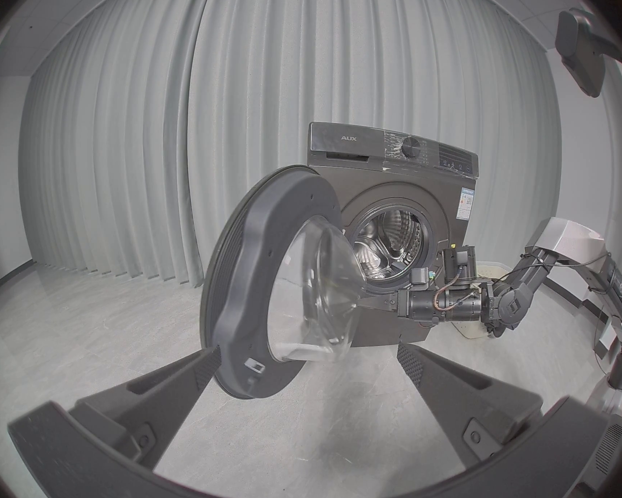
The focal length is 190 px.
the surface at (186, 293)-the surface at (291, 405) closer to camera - the surface at (291, 405)
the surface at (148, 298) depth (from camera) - 37.7 inches
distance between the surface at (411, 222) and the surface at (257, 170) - 31.6 inches
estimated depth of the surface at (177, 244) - 40.9 inches
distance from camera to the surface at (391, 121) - 36.2 inches
